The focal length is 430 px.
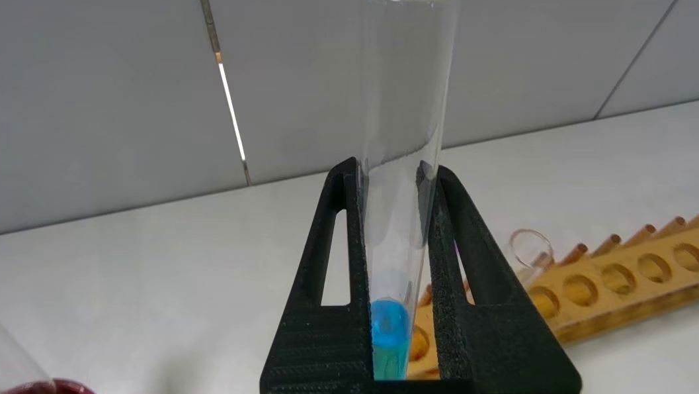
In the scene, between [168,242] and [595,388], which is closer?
[595,388]

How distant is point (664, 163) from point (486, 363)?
511 mm

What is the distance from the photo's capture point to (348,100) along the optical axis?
370 mm

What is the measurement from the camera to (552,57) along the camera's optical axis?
39.3cm

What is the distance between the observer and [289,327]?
3.13 inches

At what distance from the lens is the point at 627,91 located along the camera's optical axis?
46.9 centimetres

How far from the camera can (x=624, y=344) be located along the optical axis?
0.342m

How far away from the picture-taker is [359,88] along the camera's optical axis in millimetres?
362

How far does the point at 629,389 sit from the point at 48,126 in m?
0.477

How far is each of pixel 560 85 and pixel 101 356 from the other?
479 mm

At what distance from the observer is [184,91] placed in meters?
0.318

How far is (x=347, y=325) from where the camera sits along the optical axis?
0.260ft

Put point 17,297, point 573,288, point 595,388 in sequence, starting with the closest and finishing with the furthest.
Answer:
1. point 573,288
2. point 595,388
3. point 17,297

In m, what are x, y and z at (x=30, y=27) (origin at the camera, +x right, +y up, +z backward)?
(-0.191, 0.101, -0.254)

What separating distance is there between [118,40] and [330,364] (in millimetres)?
281

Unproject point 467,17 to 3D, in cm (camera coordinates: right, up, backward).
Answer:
(9.3, 14.1, -33.1)

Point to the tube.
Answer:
(401, 152)

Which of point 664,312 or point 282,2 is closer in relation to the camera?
point 282,2
